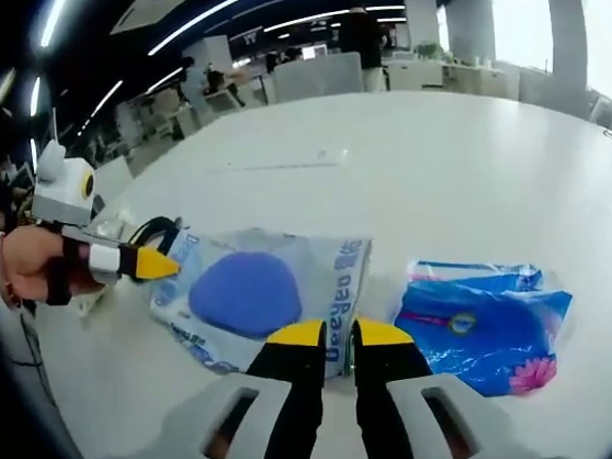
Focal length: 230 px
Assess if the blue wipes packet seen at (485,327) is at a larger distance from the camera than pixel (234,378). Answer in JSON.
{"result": true}
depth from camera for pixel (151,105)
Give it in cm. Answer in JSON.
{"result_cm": 372.8}
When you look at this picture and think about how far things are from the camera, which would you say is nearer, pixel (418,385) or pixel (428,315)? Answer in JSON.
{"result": "pixel (418,385)"}
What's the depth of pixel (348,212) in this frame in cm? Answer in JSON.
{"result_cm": 25.1}
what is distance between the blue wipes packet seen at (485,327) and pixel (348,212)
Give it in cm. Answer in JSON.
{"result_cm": 18.0}
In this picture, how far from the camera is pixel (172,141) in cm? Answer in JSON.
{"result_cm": 403.2}
